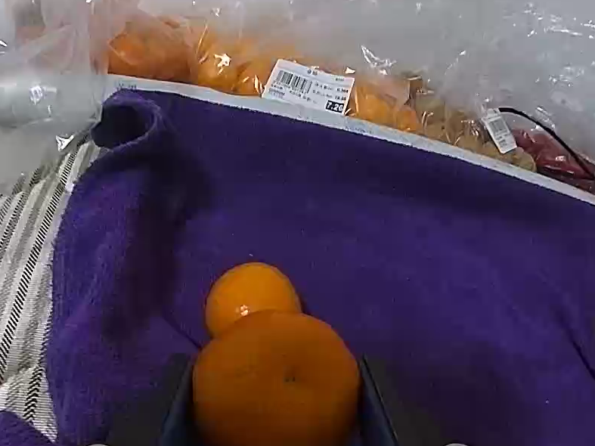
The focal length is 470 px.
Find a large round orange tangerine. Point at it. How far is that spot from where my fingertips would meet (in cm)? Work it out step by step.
Where the fingertips would meet: pixel (275, 369), depth ≈ 13.1 cm
Large round orange tangerine: pixel (276, 384), depth ≈ 9.7 cm
Ahead = object depth - fingertip depth = 9.7 - 13.1 = -3.4 cm
Right of the fingertips ≈ 0.0 cm
Down from the fingertips ≈ -0.6 cm
Distance = √(ahead² + right² + down²) = √((-3.4)² + 0.0² + (-0.6)²) = 3.5 cm
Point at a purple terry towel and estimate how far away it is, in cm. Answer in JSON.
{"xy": [473, 278], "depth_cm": 22.8}
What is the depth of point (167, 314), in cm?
15.8
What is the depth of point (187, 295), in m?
0.17
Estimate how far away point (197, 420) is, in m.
0.10
